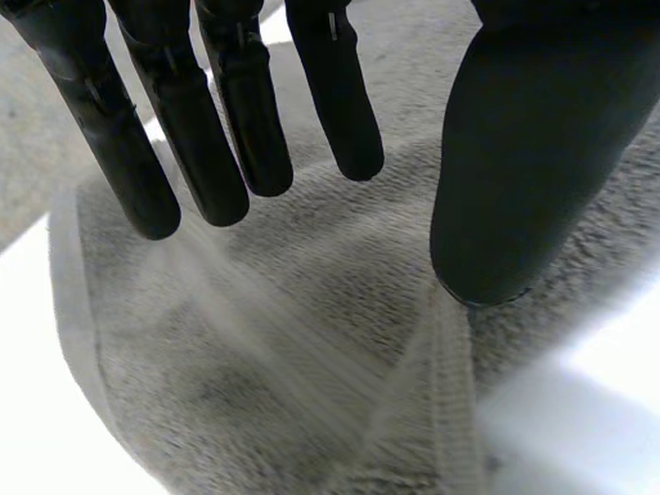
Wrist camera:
Find which of the point at x=12, y=288 and the point at x=45, y=130 lies farther from the camera. Use a full sentence.
Seen from the camera, of the point at x=12, y=288 and the point at x=45, y=130 the further one is the point at x=45, y=130.

How far are the point at x=34, y=251 and the point at x=7, y=219 from each other? Give it in cm. Use a full sentence.
The segment joining the point at x=34, y=251 and the point at x=7, y=219 has a length of 9.2 centimeters.

More than 90 centimeters between the camera and the point at x=34, y=251? Reply YES or NO.
NO

What's the camera depth reading for the point at x=32, y=300? Give it in cm. Use a full sentence.
The estimated depth of the point at x=32, y=300 from the camera is 41.2 centimeters.

Range to the point at x=7, y=219? Give it in cm. Use a full sentence.
From the viewpoint of this photo, the point at x=7, y=219 is 55.4 centimeters away.

